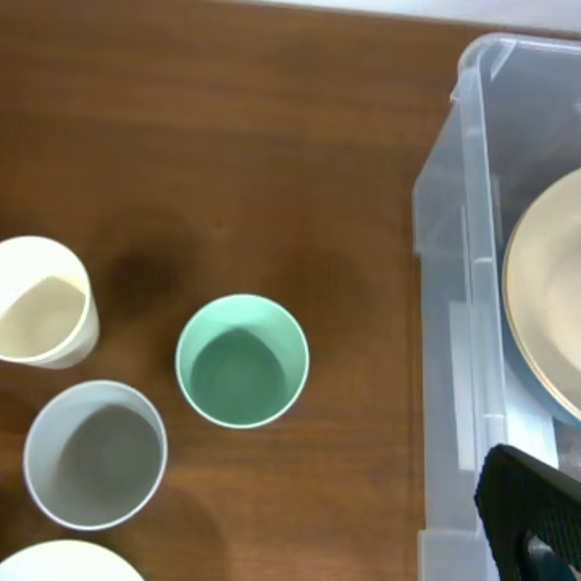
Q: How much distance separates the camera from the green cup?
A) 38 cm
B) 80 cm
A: A
